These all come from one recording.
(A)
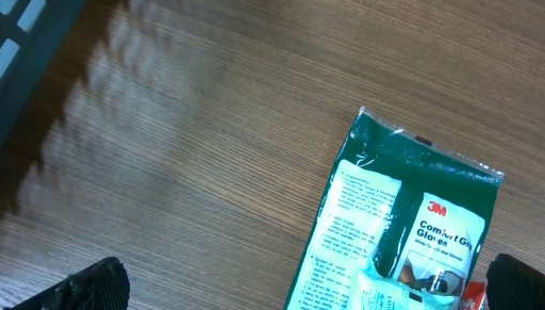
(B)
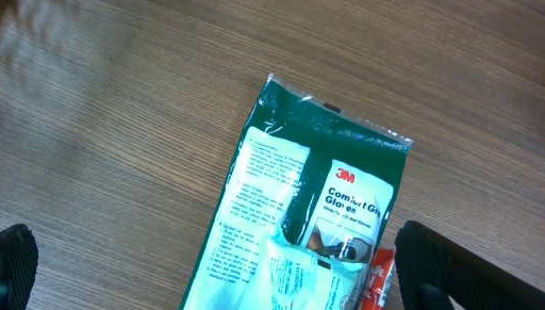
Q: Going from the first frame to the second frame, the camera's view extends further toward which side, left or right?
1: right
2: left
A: 1: right
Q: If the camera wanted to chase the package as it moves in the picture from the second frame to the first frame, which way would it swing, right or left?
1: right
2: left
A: 1: right
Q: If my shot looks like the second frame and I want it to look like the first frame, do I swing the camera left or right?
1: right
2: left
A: 2: left
